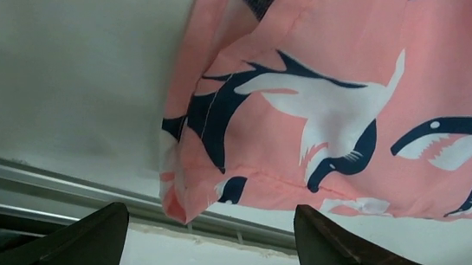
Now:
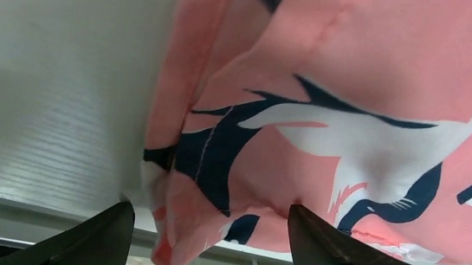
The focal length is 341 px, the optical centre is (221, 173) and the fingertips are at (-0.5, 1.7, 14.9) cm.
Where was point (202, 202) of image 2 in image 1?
[205, 158]
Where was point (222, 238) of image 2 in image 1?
[218, 198]
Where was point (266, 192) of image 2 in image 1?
[253, 152]
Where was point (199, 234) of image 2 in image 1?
[203, 188]
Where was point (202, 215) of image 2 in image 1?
[204, 170]
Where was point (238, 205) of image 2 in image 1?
[231, 164]
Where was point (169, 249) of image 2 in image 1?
[179, 203]
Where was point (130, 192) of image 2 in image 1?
[145, 162]
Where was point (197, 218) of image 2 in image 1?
[201, 173]
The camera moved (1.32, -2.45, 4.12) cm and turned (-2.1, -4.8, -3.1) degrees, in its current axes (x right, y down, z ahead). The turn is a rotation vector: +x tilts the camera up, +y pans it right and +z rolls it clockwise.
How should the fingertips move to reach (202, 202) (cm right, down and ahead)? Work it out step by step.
Match in image 1: (205, 158)
Lens distortion: small
Without the rotation = (205, 158) rotated by (2.1, 4.8, 3.1) degrees = (235, 145)
Shift in y = 145 − 202 = -57 px
Pixels from centre = 145 − 173 = -28 px
Depth = (focal length × move down − pixels from centre × move ahead) / shift = (341 × (-2.45) − (-28) × 4.12) / (-57) = (-835.45 − (-115.36)) / (-57) = -720.09 / (-57) = 12.6 cm
Right of the camera = (x − centre x) × depth / focal length = (202 − 221) × 12.6 / 341 = -0.7 cm
Down from the camera = (y − centre y) × depth / focal length = (202 − 173) × 12.6 / 341 = 1.1 cm
From the fingertips = (right, down, depth) − fingertips = (-0.7, 1.1, 12.6) − (-0.5, 1.7, 14.9) = (-0.2, -0.6, -2.3) cm
Between the fingers? no
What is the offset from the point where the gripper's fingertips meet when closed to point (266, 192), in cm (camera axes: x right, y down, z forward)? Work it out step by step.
Match in image 1: (253, 152)
Lens distortion: small
Without the rotation = (253, 152) rotated by (2.1, 4.8, 3.1) degrees = (284, 142)
Shift in y = 142 − 192 = -50 px
Pixels from centre = 142 − 173 = -31 px
Depth = (focal length × move down − pixels from centre × move ahead) / shift = (341 × (-2.45) − (-31) × 4.12) / (-50) = (-835.45 − (-127.72)) / (-50) = -707.73 / (-50) = 14.2 cm
Right of the camera = (x − centre x) × depth / focal length = (266 − 221) × 14.2 / 341 = 1.9 cm
Down from the camera = (y − centre y) × depth / focal length = (192 − 173) × 14.2 / 341 = 0.8 cm
From the fingertips = (right, down, depth) − fingertips = (1.9, 0.8, 14.2) − (-0.5, 1.7, 14.9) = (2.4, -0.9, -0.7) cm
Between the fingers? maybe
